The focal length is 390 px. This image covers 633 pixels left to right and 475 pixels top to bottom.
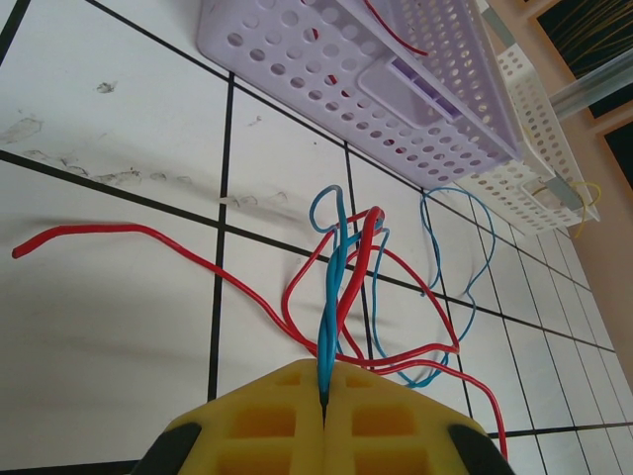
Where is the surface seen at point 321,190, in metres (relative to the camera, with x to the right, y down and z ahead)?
(0.005, -0.032, 0.255)

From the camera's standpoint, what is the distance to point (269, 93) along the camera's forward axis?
0.824 ft

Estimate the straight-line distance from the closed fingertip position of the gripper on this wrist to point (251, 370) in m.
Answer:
0.09

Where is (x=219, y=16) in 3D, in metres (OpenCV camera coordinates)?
(-0.051, -0.118, 0.206)

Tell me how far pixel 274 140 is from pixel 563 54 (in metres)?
0.75

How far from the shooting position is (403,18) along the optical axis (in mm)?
467

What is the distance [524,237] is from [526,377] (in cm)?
22.4

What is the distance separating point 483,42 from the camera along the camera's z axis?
41.9cm

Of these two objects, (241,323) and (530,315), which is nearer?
(241,323)

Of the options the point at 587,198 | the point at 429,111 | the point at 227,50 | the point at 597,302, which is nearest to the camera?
the point at 227,50

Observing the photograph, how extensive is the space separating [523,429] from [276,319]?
25.7 centimetres

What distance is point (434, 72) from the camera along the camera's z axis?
0.41 m

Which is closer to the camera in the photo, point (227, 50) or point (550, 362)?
point (227, 50)

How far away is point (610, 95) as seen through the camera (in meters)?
0.77

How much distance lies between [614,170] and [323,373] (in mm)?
876

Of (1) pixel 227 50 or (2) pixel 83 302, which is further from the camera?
(1) pixel 227 50

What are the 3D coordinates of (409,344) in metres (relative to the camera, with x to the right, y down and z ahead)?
(0.063, 0.069, 0.256)

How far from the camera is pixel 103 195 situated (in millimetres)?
156

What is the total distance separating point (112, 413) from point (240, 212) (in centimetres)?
10.6

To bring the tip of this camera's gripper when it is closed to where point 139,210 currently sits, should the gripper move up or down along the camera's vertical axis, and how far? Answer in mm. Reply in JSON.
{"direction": "up", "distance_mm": 47}

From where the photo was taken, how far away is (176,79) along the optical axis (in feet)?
0.68

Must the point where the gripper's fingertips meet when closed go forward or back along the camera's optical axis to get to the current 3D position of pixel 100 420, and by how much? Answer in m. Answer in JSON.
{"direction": "forward", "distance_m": 0.034}

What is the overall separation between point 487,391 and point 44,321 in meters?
0.26

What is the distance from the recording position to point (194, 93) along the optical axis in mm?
212

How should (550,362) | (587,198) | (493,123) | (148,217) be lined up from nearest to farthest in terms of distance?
(148,217) → (493,123) → (550,362) → (587,198)

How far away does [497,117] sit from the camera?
0.33m

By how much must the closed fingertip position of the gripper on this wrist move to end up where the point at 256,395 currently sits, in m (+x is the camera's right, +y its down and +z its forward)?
(-0.012, -0.005, -0.020)
